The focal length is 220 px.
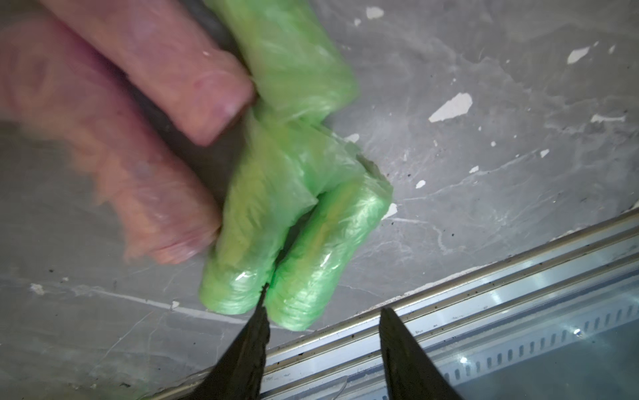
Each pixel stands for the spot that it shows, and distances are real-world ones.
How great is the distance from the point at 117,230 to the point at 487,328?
300 millimetres

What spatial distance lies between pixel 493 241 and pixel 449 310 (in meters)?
0.07

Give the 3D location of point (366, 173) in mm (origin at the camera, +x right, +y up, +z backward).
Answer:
(21, 9, -106)

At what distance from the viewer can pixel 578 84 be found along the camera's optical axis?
13.5 cm

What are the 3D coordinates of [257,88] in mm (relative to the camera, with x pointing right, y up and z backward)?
(-26, 40, -91)

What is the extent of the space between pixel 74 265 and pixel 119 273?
0.083 ft

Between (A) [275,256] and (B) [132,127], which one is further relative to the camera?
(A) [275,256]

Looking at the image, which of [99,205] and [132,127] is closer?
[132,127]

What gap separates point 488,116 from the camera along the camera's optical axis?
5.37 inches

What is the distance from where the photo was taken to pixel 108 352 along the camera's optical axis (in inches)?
6.73

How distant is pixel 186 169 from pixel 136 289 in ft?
0.34

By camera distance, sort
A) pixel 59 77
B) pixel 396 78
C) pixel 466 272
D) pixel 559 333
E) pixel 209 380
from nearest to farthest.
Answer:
1. pixel 209 380
2. pixel 59 77
3. pixel 396 78
4. pixel 466 272
5. pixel 559 333

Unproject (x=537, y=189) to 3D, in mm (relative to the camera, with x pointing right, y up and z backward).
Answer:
(154, 3, -160)

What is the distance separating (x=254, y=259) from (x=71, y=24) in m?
0.11

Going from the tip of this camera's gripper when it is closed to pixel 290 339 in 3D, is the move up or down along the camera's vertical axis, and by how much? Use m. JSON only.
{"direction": "down", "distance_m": 0.062}

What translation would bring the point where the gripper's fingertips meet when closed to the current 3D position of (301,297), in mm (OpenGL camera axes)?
(-11, -3, -30)

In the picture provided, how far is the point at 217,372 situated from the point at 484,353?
0.26 m

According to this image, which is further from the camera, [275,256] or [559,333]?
[559,333]

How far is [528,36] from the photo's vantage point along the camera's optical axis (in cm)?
12.2

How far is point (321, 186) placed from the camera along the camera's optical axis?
3.99 inches

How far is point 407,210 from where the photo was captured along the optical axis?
0.506 feet

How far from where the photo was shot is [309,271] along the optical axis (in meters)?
0.12

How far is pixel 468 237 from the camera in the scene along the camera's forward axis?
0.17 meters

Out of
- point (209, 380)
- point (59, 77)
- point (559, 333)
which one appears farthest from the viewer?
point (559, 333)

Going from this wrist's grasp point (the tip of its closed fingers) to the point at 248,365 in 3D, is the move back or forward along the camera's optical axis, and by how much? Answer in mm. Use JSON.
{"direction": "back", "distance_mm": 25}

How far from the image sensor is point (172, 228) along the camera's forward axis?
0.338 ft

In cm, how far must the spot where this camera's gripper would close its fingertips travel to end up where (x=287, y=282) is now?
3.7
